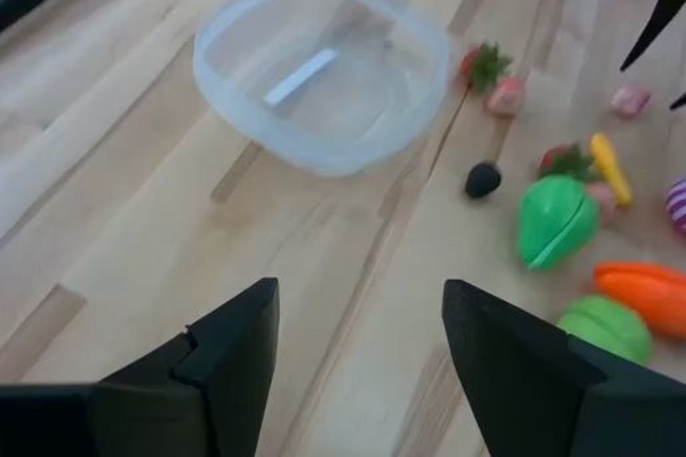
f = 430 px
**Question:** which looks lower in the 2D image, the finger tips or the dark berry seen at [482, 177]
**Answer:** the finger tips

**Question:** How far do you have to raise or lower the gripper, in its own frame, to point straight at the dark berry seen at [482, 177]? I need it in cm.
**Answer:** 2.0 centimeters down

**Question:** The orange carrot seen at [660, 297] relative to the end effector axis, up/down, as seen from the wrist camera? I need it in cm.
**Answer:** 7.9 centimeters down

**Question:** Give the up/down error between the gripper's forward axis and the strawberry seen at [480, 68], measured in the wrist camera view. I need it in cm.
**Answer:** 5.3 centimeters up

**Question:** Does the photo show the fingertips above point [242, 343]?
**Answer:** yes

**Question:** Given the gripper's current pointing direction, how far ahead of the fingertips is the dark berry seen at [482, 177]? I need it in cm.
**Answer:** 20.4 centimeters

